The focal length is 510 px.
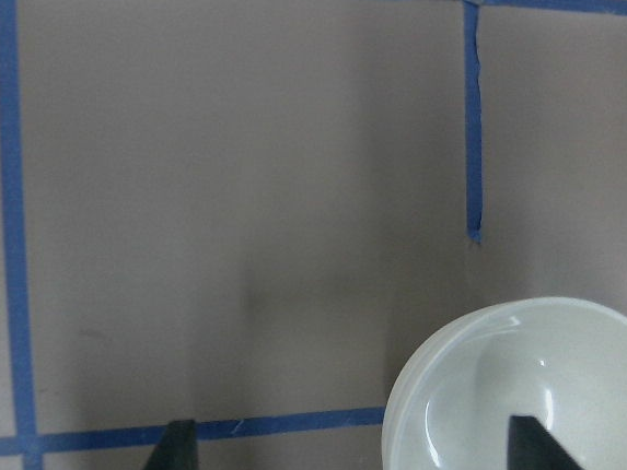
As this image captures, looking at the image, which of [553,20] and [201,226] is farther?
[553,20]

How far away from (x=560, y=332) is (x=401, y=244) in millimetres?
98

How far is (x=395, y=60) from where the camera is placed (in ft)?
0.93

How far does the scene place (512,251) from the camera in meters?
0.30

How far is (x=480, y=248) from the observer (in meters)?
0.29

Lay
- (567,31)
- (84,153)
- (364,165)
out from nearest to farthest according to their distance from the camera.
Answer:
(84,153) → (364,165) → (567,31)

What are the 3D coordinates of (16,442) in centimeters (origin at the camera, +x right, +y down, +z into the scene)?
(-14.8, 10.3, 24.8)

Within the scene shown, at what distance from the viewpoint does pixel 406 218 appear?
0.28 m

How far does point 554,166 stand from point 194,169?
0.21 m

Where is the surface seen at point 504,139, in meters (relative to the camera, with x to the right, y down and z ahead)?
(0.111, -0.055, 0.296)

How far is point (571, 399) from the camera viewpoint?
28.7 cm

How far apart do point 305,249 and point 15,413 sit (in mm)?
167

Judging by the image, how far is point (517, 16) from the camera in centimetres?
29.6

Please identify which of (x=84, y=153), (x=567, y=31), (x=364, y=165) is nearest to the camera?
(x=84, y=153)

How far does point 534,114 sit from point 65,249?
26.9cm

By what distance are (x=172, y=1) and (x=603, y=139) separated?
0.848ft

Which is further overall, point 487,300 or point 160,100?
point 487,300

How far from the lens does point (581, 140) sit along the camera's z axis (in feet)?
1.00

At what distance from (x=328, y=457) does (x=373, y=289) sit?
9.6 cm

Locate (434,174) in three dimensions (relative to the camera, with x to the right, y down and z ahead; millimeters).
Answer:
(69, -34, 288)

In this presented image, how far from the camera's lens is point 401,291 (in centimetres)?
28.5

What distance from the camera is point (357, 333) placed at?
280mm
